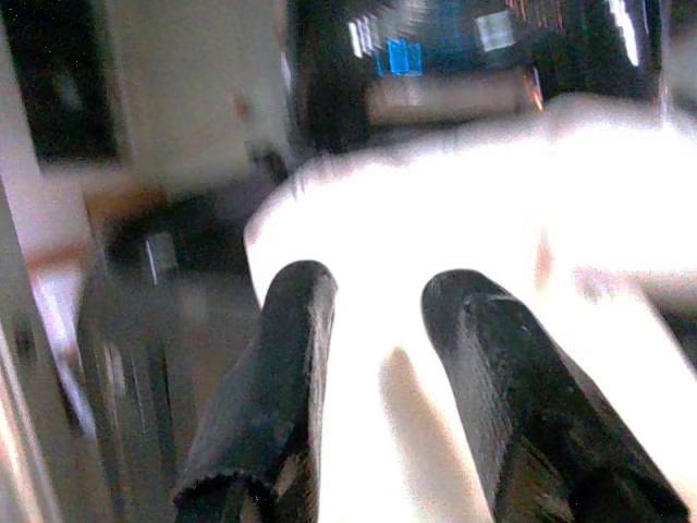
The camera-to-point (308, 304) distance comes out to 7.6 cm.
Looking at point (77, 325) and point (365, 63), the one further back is point (365, 63).
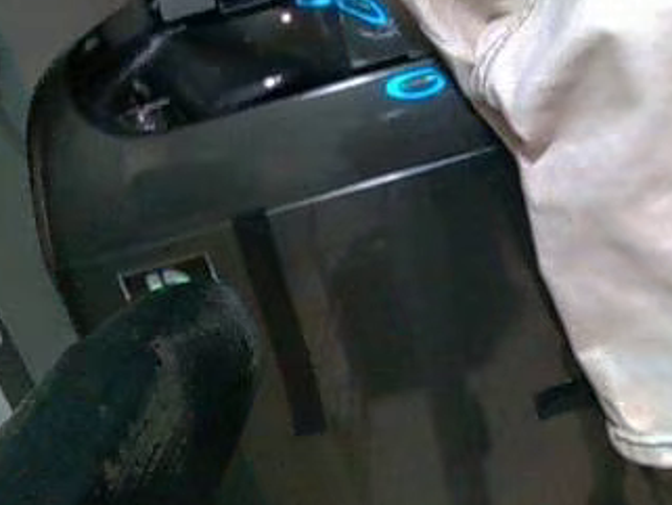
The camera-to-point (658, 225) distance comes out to 36.1 cm.
